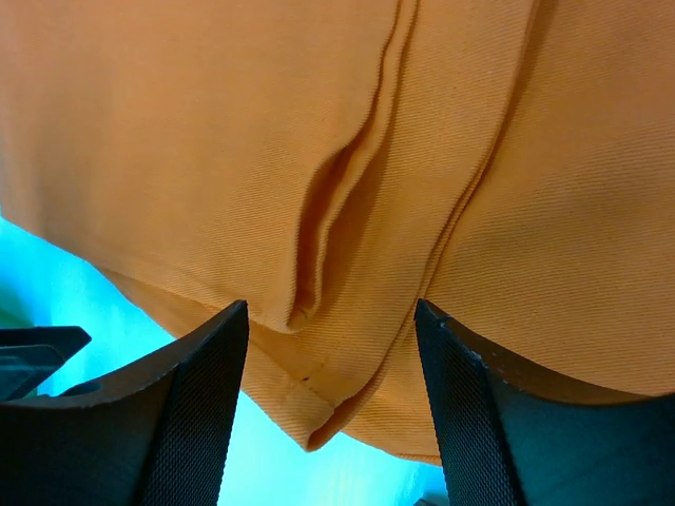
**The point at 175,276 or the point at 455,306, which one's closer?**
the point at 455,306

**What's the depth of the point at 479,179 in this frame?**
0.169 meters

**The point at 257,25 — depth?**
0.216 meters

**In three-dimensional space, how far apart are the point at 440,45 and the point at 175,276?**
0.180 meters

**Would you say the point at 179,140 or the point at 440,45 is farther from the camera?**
the point at 179,140

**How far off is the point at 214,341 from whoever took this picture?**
0.109 meters

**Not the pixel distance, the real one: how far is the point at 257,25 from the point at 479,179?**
0.142 meters

